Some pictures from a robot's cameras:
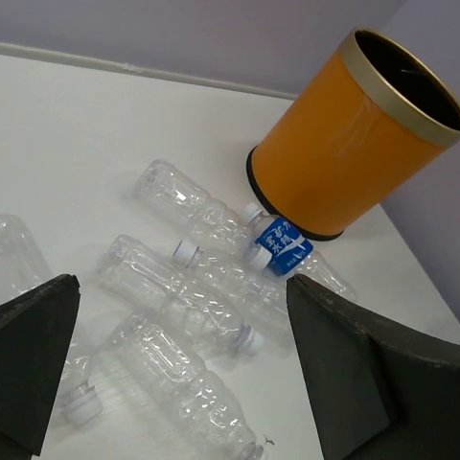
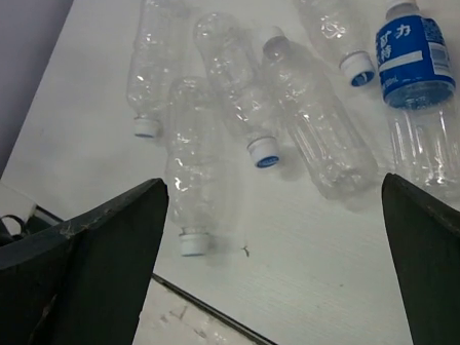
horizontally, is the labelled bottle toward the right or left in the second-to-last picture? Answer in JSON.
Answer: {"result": "left"}
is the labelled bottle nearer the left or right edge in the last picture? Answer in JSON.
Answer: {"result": "right"}
